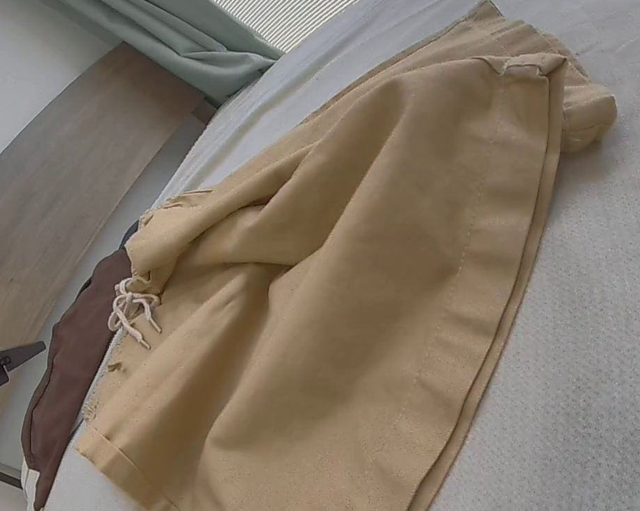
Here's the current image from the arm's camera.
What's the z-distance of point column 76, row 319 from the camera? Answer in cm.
around 48.9 cm

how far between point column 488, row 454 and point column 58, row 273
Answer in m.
around 1.098 m

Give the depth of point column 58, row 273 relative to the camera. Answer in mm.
around 866 mm

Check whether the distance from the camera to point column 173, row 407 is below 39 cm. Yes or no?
yes

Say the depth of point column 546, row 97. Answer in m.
around 0.122 m

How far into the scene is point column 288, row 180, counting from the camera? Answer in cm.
around 19.4 cm

